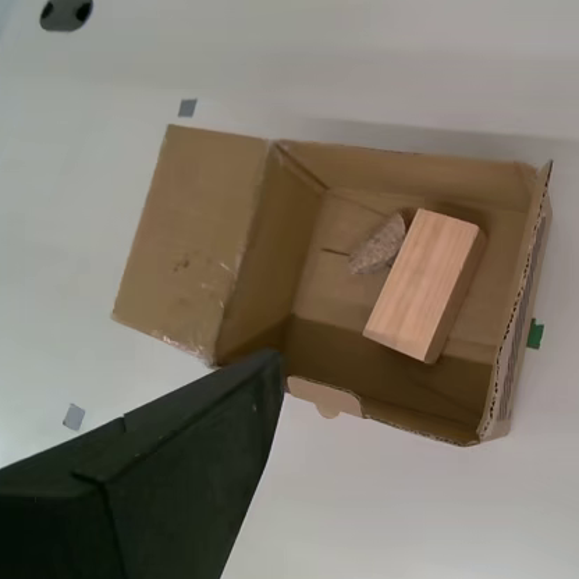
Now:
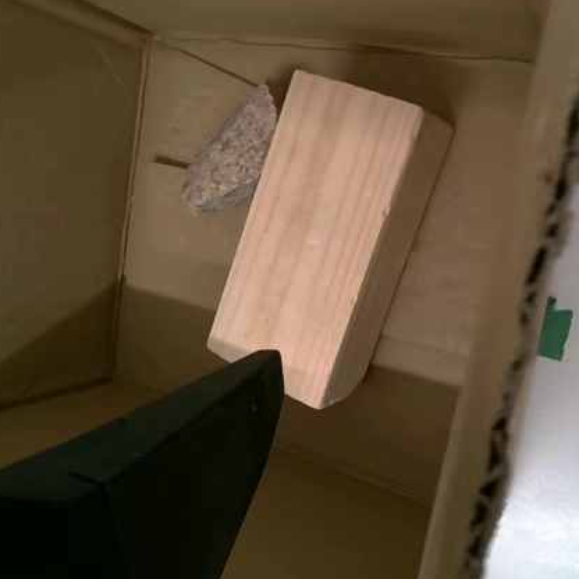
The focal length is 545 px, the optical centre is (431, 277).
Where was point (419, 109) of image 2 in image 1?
[477, 227]
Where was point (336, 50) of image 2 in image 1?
[428, 202]
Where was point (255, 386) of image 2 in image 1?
on the gripper
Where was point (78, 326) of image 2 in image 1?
[271, 335]
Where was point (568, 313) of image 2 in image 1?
[542, 326]
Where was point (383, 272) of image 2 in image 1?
[454, 300]
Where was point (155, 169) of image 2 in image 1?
[323, 254]
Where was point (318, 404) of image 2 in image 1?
[423, 358]
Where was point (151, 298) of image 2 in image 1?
[310, 324]
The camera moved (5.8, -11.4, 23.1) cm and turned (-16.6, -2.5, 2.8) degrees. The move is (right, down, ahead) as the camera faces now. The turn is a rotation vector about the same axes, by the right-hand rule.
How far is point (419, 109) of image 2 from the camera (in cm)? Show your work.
Match in image 1: (477, 227)
Lens distortion: small
With the camera's turn undone = (477, 227) rotated by (16.6, 2.5, -2.8) degrees = (499, 55)
Parallax in x = 499 − 419 = 80 px
Pixels from centre = 499 − 431 = 68 px
Depth = (focal length × move right − pixels from centre × move ahead) / parallax = (545 × 5.8 − 68 × 23.1) / 80 = (3161 − 1570.8) / 80 = 1590.2 / 80 = 19.9 cm
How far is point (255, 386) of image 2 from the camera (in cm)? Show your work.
Match in image 1: it moves with the camera, so can't triangulate
Estimated depth ≈ 9.3 cm
